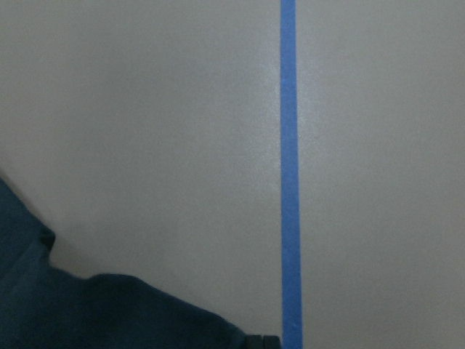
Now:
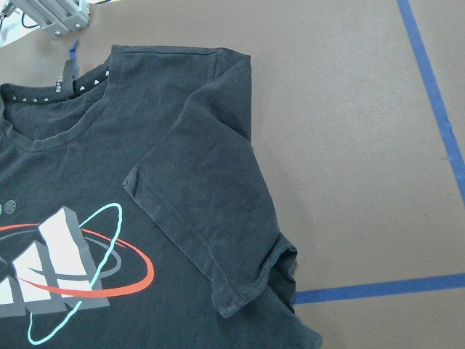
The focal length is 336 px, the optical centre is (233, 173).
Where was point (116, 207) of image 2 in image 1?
out of view
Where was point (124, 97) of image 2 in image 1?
out of view
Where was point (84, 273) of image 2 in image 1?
out of view
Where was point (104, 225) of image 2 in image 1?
out of view
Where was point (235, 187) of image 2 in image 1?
out of view
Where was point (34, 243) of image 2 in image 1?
out of view
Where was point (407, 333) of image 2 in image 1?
out of view
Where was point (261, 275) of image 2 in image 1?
out of view
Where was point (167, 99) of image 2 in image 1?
out of view
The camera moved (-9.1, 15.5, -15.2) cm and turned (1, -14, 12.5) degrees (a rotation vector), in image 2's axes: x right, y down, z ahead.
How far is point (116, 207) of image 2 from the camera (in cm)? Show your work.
Same point in image 1: out of view, so can't triangulate
Estimated depth ~ 36.2 cm
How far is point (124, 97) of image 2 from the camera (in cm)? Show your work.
Same point in image 1: out of view, so can't triangulate
Estimated depth ~ 40.2 cm
